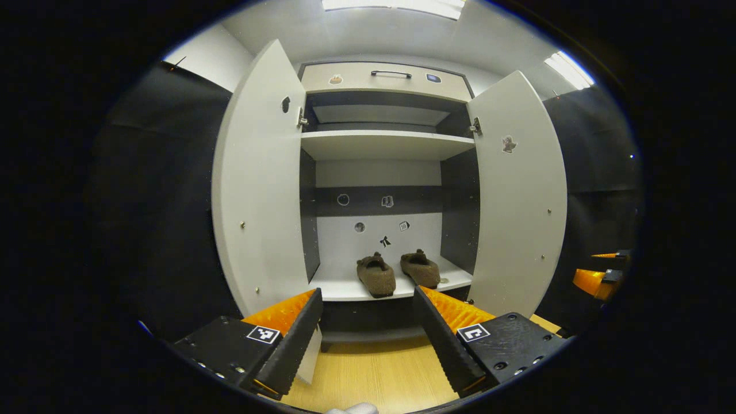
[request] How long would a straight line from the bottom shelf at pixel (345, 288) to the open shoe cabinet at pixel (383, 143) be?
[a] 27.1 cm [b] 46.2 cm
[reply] b
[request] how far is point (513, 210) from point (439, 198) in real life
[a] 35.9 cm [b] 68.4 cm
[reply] a
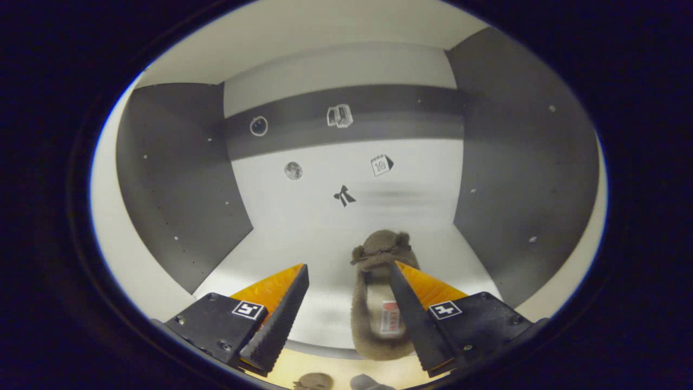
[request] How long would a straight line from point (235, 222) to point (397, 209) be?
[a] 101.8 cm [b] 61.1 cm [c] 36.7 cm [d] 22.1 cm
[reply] c
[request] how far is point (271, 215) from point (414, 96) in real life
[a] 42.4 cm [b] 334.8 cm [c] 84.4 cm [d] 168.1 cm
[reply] a
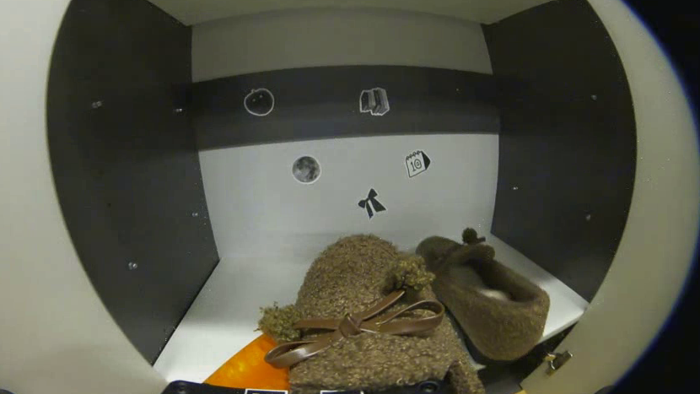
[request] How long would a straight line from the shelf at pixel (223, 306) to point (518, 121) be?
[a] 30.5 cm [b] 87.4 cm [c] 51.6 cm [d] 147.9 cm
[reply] c
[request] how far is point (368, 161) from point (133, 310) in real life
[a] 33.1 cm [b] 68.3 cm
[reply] a
